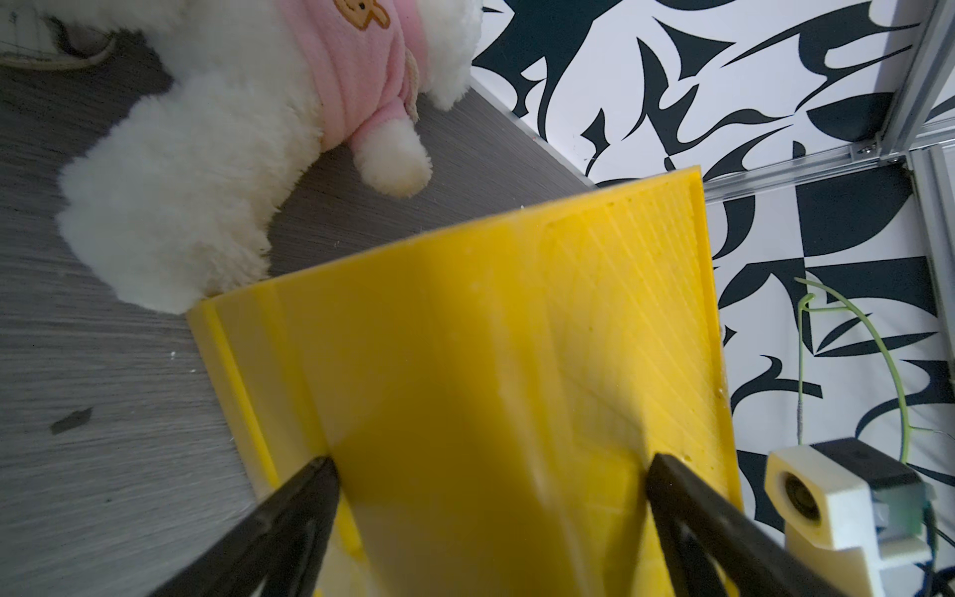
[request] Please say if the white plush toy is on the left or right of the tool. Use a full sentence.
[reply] With the gripper as reference, the white plush toy sits to the left.
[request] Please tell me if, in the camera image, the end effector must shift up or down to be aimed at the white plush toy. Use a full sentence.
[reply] In this camera frame, the fingers aim at the white plush toy once they move up.
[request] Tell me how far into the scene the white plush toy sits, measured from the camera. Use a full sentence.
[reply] The z-distance from the camera to the white plush toy is 6.4 inches.
